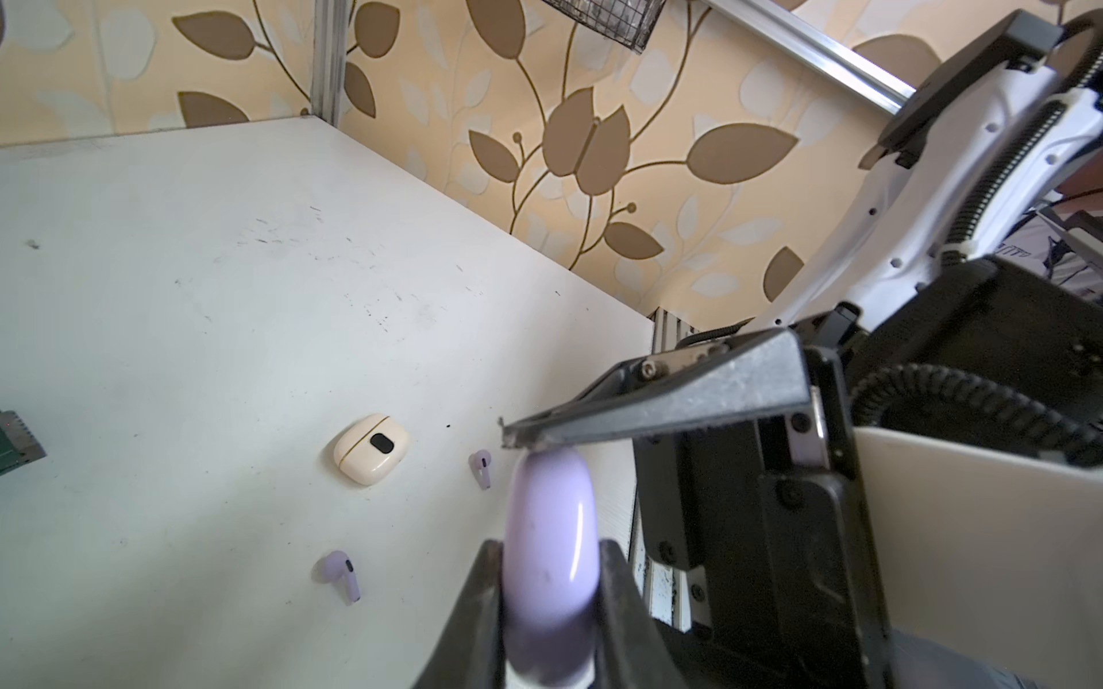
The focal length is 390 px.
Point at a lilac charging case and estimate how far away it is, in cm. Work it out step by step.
Pixel: (552, 523)
Edges: (502, 568), (599, 568)
Span in pixels = 599 - 502 = 97 px
Actual span ~ 1.9 cm
Distance from the camera = focal length * actual span / span in pixels = 390 * 1.9 / 97 = 7.6 cm
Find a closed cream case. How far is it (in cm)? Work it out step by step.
Pixel: (371, 449)
Edges: (348, 426), (391, 470)
Span in pixels = sqrt((391 - 348)**2 + (470 - 426)**2) = 62 px
Actual span ~ 4.6 cm
Distance from the camera = focal length * actual span / span in pixels = 390 * 4.6 / 62 = 28.9 cm
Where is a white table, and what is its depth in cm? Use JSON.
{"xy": [179, 300], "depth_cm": 33.5}
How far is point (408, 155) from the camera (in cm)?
73.3
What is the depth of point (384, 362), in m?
0.381
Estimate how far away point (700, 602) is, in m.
0.137
